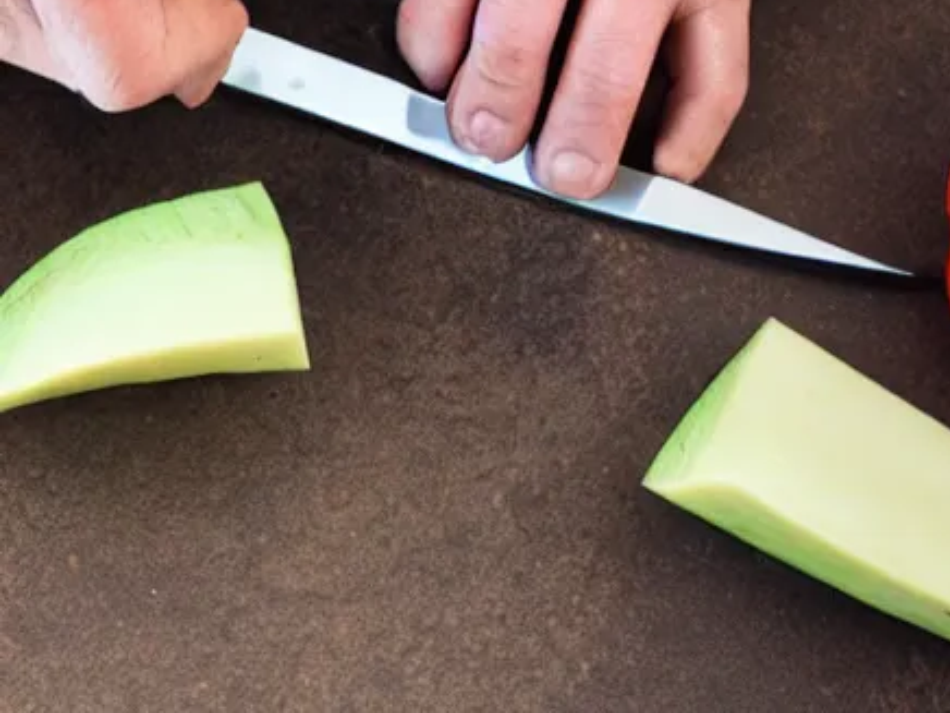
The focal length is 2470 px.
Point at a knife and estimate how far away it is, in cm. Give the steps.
Location: (432, 140)
Edge pixels: (236, 62), (903, 271)
Apparent size = √((903 − 236)² + (271 − 62)²) = 699 px
Real size ≈ 21.0 cm
Depth = focal length × real size / apparent size = 2470 × 21.0 / 699 = 74.2 cm
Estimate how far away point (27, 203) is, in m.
0.74
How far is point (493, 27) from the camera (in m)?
0.72
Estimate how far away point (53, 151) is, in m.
0.75
